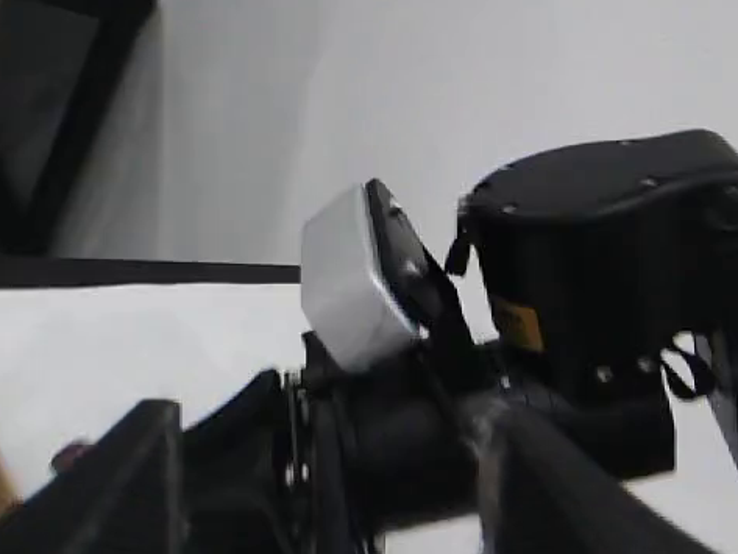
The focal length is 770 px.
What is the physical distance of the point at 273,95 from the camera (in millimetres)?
1195

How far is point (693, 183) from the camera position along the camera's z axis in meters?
0.220

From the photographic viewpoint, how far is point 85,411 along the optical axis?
512 mm

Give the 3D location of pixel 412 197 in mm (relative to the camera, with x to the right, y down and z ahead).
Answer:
(58, -107, 1031)

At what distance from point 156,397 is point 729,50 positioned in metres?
0.627

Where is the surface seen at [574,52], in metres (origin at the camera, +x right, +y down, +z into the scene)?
(0.229, -0.251, 0.870)

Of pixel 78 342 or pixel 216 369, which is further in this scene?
pixel 216 369

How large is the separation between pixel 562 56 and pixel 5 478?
715 mm

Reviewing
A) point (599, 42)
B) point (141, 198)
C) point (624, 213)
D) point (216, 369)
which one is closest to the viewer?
point (624, 213)

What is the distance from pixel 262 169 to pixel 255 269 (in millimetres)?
509

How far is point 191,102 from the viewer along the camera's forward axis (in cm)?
131.5

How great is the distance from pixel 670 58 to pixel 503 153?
0.695 feet

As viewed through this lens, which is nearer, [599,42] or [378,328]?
[378,328]

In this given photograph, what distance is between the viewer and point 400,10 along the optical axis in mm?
1024

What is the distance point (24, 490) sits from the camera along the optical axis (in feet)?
1.462

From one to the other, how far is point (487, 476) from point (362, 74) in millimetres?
1010

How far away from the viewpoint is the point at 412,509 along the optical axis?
0.253 metres

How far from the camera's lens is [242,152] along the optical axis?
1.254 metres

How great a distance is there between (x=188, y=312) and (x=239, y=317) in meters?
0.051

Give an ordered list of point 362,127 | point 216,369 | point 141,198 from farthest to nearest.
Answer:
point 141,198, point 362,127, point 216,369

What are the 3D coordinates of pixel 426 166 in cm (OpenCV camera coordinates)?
(7.6, -14.6, 101.2)

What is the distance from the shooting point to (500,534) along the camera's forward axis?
11.2 centimetres

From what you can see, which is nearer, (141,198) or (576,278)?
(576,278)
